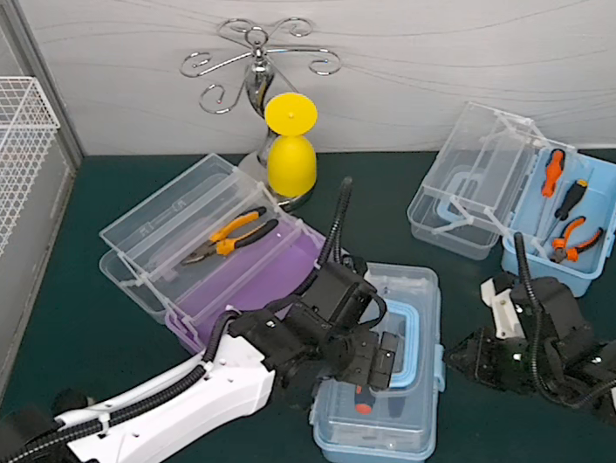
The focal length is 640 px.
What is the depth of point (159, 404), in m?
0.494
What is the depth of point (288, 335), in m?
0.608
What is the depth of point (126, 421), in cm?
47.4
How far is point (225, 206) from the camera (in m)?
1.018
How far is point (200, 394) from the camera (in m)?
0.518
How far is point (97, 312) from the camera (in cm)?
99.8
